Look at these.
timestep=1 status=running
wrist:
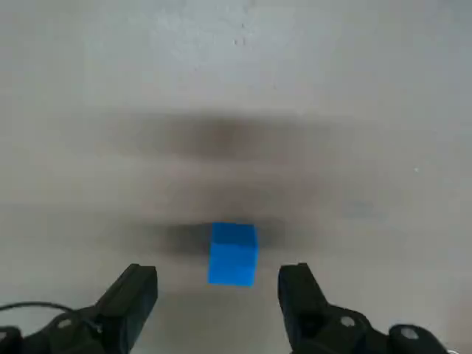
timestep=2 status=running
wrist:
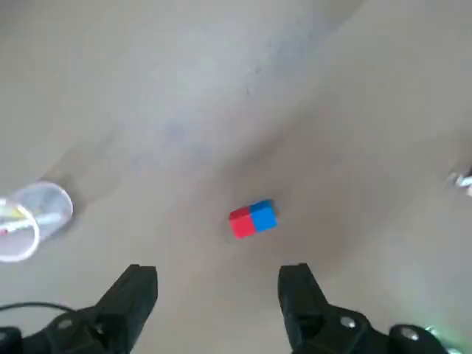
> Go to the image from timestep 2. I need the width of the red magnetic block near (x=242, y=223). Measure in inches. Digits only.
1.3
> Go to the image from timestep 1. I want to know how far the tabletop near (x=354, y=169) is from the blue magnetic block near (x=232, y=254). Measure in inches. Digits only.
4.7
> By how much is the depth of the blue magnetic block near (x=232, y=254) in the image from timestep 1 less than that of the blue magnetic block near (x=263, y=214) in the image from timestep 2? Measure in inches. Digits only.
9.6
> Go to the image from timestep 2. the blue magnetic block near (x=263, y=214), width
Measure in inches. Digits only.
1.4
